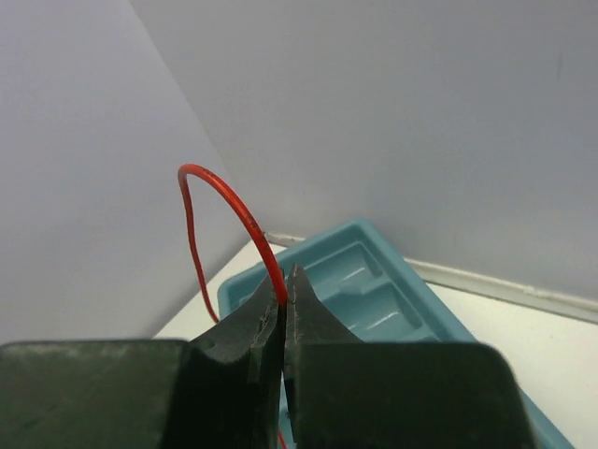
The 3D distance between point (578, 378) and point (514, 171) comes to 0.257 metres.
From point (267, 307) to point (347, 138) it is 0.521 metres.
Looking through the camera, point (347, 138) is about 0.587 metres away.
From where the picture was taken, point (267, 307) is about 0.099 metres away.
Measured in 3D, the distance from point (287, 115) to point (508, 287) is 0.455 metres.
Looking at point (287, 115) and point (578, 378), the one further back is point (287, 115).
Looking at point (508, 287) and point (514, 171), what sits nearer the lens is point (514, 171).
